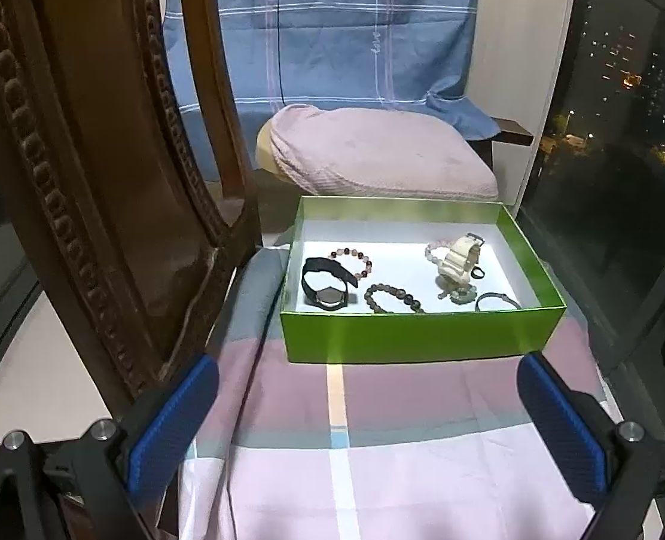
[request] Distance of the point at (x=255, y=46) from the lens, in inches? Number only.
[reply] 34.9
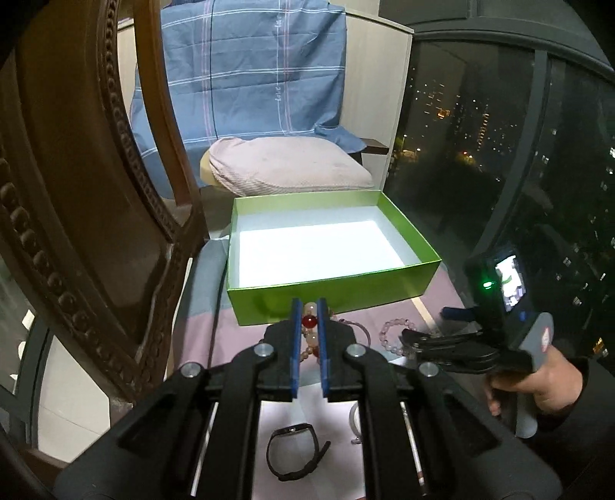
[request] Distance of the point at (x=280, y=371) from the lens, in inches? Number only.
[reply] 2.6
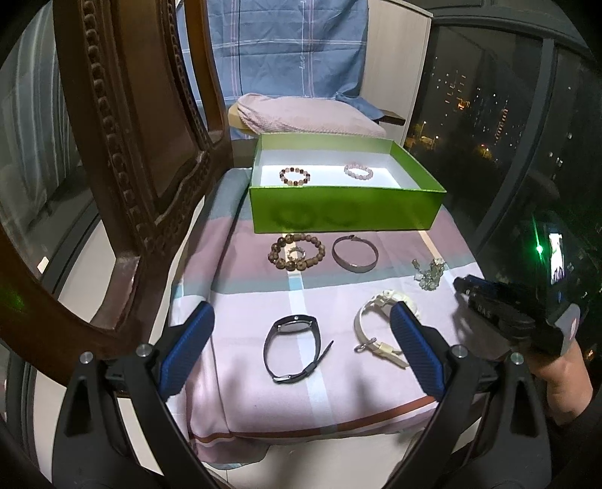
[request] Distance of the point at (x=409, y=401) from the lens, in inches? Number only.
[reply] 6.1
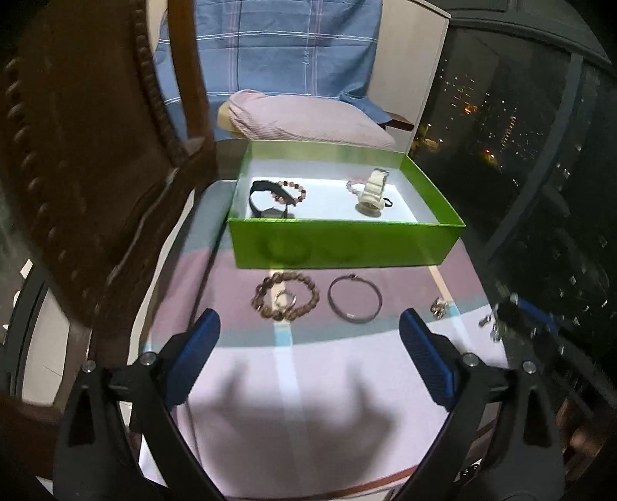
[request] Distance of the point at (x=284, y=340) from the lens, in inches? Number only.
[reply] 8.1
